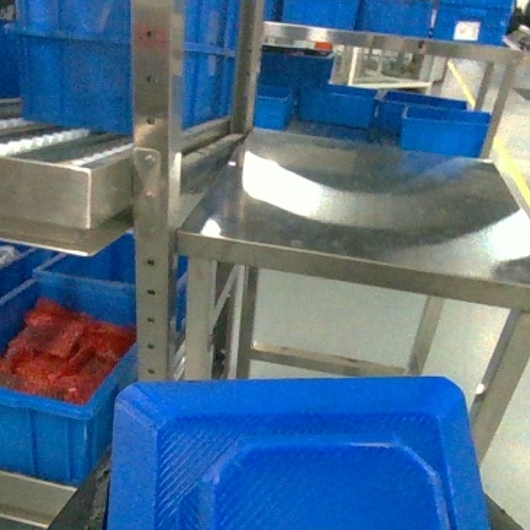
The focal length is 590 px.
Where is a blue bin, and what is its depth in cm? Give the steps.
Pixel: (297, 522)
Opposite edges: (107, 522), (488, 522)
Span in the image = 488 - 107 = 381 px
Real span ~ 4.5 cm
Distance from the camera = focal length * real span / span in the image = 590 * 4.5 / 381 = 7.0 cm
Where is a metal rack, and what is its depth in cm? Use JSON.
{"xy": [68, 196], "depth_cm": 66.9}
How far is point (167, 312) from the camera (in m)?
0.885
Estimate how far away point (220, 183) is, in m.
1.042
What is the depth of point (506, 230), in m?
0.942
